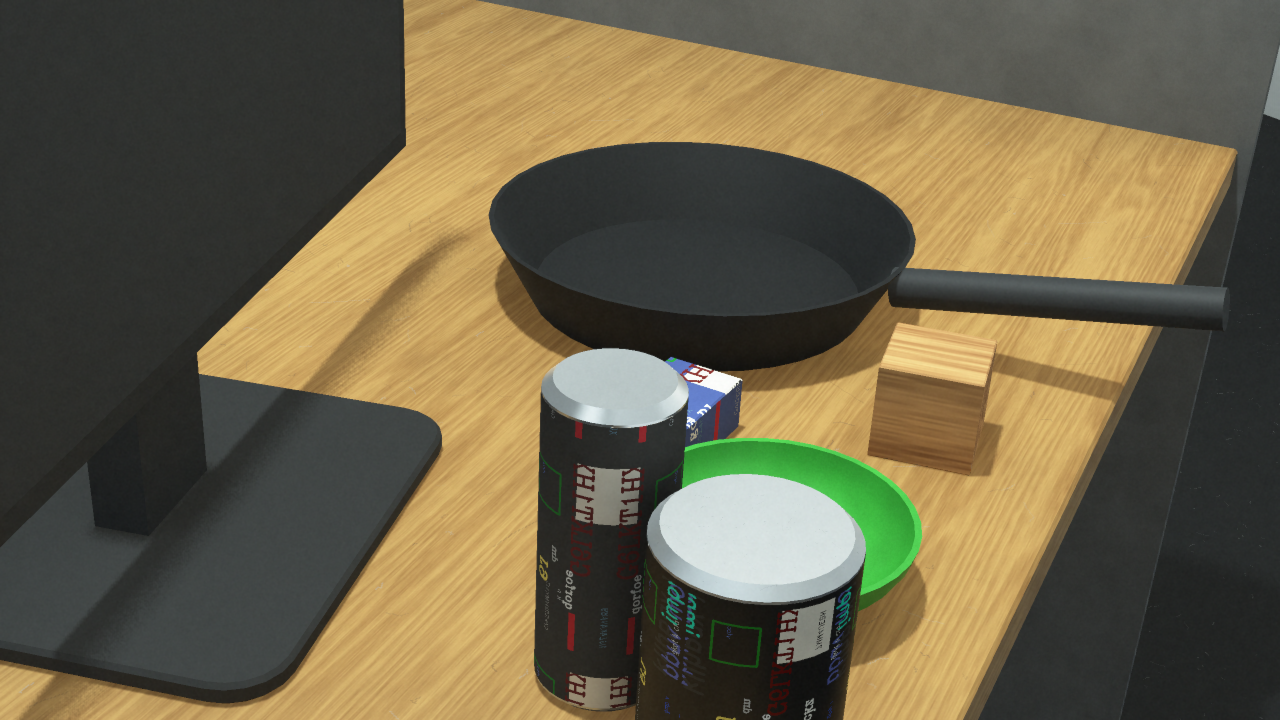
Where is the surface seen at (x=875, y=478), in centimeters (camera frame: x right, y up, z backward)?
(10.4, -5.2, -75.2)

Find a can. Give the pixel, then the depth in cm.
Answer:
(600, 516), 60.5 cm

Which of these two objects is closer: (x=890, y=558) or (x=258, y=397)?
(x=890, y=558)

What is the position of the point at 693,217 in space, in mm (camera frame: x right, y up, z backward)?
(33, 89, -1060)

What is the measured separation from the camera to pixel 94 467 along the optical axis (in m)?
0.712

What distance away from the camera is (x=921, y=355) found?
816mm

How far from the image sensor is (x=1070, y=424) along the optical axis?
86.5 centimetres

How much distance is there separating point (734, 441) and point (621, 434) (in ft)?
0.621

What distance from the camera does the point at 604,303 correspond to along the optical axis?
86.5cm

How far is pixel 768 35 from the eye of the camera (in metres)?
1.354

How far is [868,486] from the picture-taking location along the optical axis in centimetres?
75.6

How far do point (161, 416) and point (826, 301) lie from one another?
401mm

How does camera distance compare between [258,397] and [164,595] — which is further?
[258,397]

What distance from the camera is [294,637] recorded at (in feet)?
2.187

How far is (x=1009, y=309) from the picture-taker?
2.902 feet

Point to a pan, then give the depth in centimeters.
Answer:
(758, 258), 101.4 centimeters

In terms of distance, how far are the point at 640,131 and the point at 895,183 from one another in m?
0.187

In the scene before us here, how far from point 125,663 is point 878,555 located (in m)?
0.312
